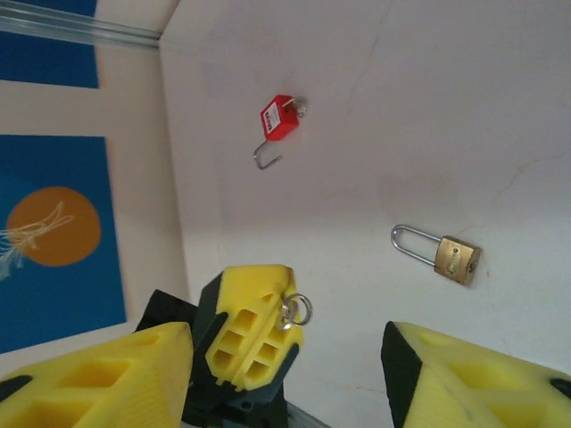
Query: In the approach direction, what's the distance between the fingertips and the brass padlock at (458, 259) in centimeters?
Result: 14.4 centimetres
Query: Side offset from my fingertips to the brass padlock at (458, 259) in centimeters?
Result: 12.4 centimetres to the right
